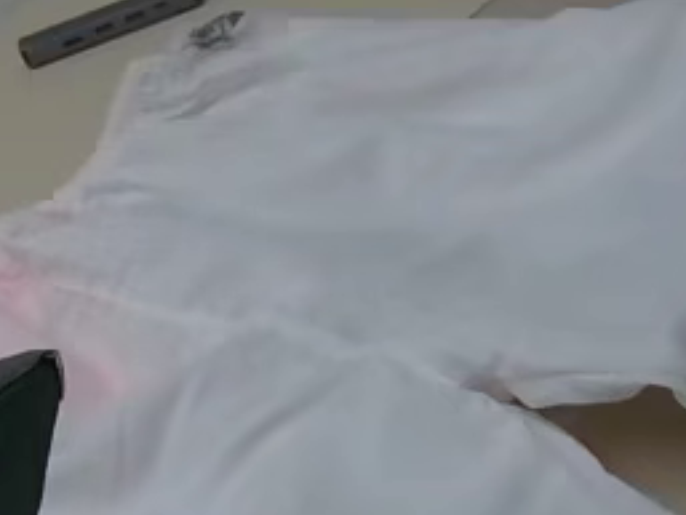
From where this photo was taken, how far away is the spot at pixel <305, 510>? Answer: 245 millimeters.
From where this photo was taken, how far away is the spot at pixel <607, 337>? Answer: 269 millimeters.
From where this photo was taken, how far away is the spot at pixel <479, 212>? Answer: 348 millimeters.
